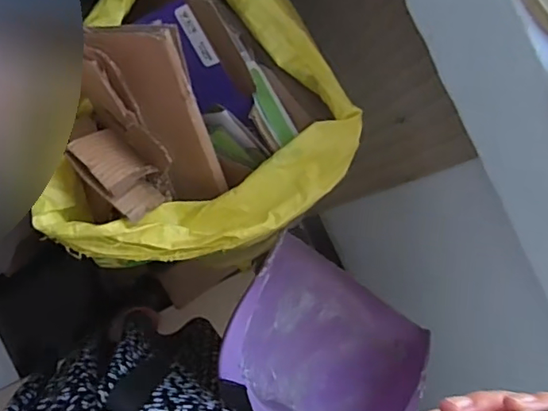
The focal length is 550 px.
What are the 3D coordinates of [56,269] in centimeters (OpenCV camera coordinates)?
(-79.6, 23.6, 193.9)

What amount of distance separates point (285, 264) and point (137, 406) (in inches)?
13.36

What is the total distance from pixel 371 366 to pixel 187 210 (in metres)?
0.363

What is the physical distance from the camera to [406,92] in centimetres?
76.9

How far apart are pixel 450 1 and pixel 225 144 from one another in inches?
10.26

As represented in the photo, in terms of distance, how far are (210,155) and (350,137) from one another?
0.149 metres

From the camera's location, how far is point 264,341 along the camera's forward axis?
0.731 metres

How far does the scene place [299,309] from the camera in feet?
2.494

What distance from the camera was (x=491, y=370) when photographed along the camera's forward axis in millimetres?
738

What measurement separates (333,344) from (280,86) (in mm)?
365

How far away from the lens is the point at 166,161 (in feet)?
1.905

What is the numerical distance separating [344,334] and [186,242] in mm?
305

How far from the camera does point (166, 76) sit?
0.540 metres

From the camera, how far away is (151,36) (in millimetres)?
516

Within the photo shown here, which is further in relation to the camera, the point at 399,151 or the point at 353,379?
the point at 399,151

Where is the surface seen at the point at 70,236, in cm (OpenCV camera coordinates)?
(-21.4, 3.3, 56.0)

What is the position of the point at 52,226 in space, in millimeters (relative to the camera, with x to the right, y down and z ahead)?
(-234, 23, 560)

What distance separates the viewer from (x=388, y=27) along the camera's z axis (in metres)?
0.745

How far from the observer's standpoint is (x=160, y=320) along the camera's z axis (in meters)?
1.256
